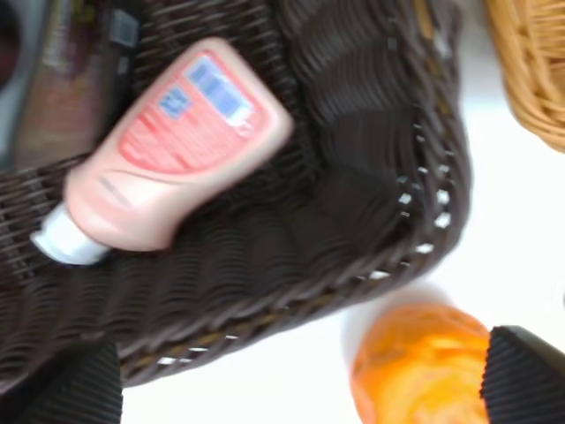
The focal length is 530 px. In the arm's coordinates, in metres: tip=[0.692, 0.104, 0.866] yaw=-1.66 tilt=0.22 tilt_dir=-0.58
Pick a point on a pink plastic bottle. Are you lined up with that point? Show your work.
Pink plastic bottle: at (168, 150)
Spot straight below the gripper: (276, 263)
Gap right in the picture ≈ -0.039 m
Gap up in the picture ≈ 0.038 m
Picture right, in the arm's axes = (cos(yaw), sin(yaw)) = (cos(-1.66), sin(-1.66)) = (-0.089, -0.996)
Picture up, in the arm's axes = (-sin(yaw), cos(yaw)) = (0.996, -0.089)
Move = gap right · picture right + gap up · picture up = -0.039 · (-0.089, -0.996) + 0.038 · (0.996, -0.089) = (0.041, 0.035) m
Target = tip + move = (0.692, 0.104) + (0.041, 0.035) = (0.733, 0.139) m
Distance to move = √(0.041² + 0.035²) = 0.054 m
Lined up (within 0.02 m)? 0.054 ≥ 0.02, so no
